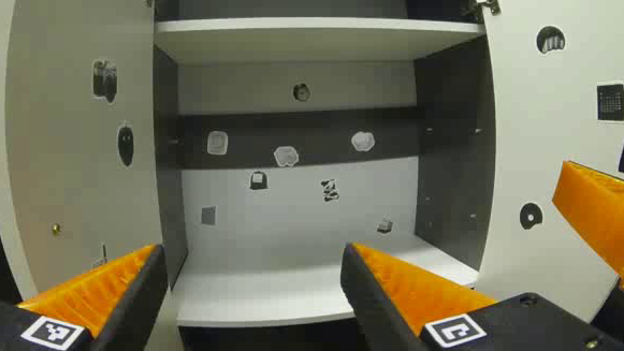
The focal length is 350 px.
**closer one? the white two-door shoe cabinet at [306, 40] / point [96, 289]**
Point [96, 289].

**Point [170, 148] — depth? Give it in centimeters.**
54.8 centimeters.

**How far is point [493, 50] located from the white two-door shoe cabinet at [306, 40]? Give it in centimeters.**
28.8 centimeters.

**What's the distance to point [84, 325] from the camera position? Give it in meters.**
0.081 meters.

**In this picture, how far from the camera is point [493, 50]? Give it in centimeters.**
42.5 centimeters.

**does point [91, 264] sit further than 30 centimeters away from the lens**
No.

